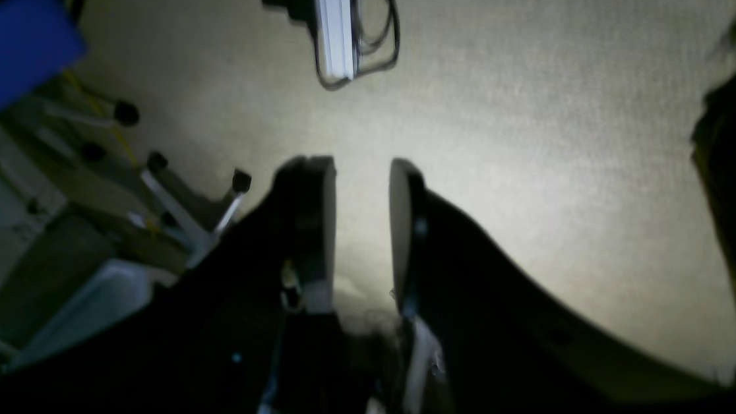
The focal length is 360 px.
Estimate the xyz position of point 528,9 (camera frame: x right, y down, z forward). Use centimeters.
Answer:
(25.8, -31.8, 58.3)

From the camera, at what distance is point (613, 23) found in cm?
56.4

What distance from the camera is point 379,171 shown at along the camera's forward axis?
0.956 metres

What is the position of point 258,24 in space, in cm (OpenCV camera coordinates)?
(-23.5, -38.9, 76.0)

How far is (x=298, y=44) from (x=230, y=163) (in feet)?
1.680

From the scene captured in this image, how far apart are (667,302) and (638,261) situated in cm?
19.6

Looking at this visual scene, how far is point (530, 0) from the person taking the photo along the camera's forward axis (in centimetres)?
57.3

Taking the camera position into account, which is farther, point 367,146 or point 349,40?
point 367,146

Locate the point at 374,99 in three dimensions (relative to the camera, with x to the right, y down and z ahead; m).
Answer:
(0.015, -0.238, 0.798)

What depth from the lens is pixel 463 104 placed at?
739 mm

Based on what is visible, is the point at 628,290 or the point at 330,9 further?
the point at 628,290

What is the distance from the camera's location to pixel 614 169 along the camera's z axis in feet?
2.447

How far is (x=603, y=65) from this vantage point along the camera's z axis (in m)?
0.612

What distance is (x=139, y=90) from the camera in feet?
3.364

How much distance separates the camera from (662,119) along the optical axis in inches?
25.48

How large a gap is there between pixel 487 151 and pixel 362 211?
428mm

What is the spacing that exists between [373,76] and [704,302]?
39.96 inches

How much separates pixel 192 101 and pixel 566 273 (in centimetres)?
114.3

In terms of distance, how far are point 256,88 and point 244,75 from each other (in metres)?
0.040

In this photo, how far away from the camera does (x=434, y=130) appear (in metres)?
0.809
